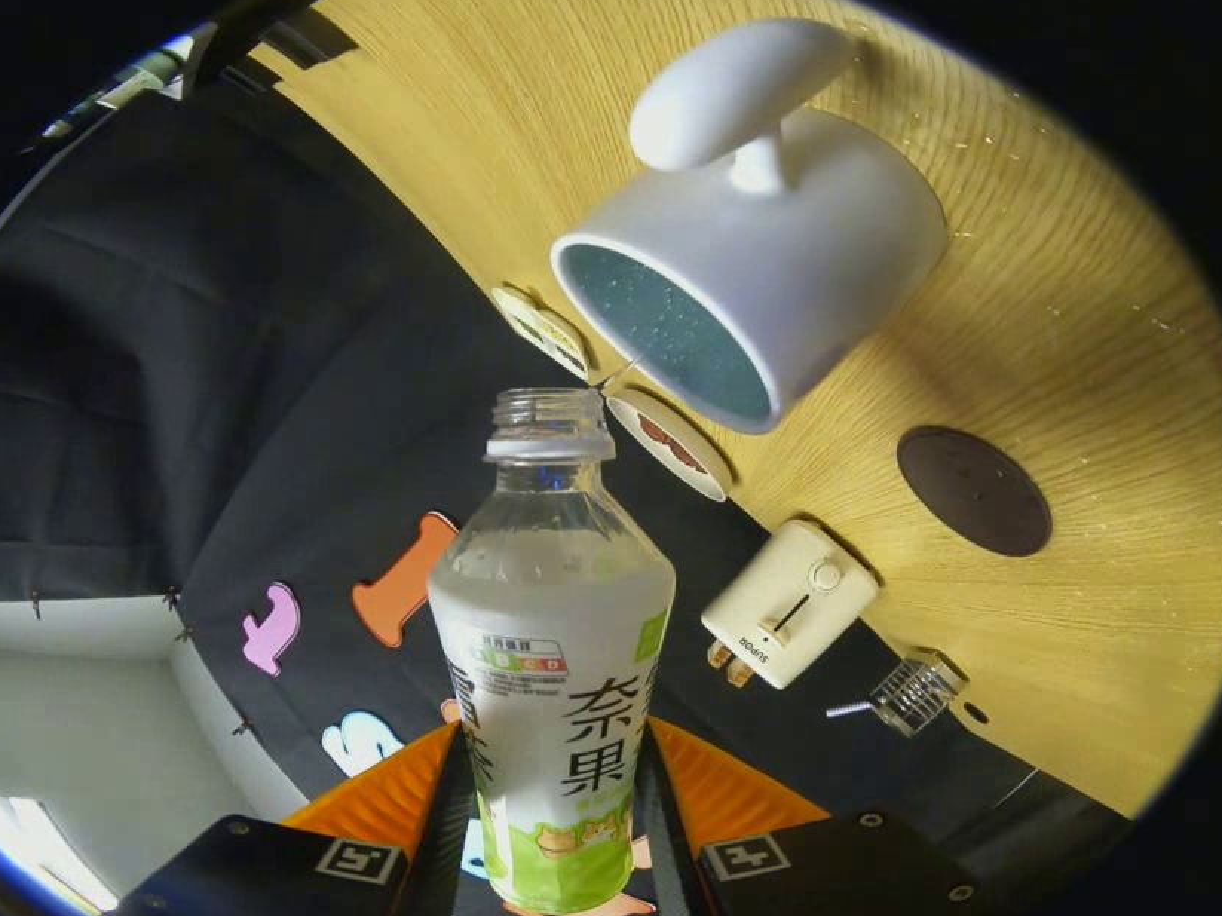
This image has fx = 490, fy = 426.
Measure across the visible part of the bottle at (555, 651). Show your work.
Actual size ≈ 4.8 cm
Opposite edges: (443, 651), (659, 651)
Apparent size = 659 − 443 = 216 px
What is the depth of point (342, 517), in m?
1.008
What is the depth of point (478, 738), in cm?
11.2
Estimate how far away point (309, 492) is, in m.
1.054
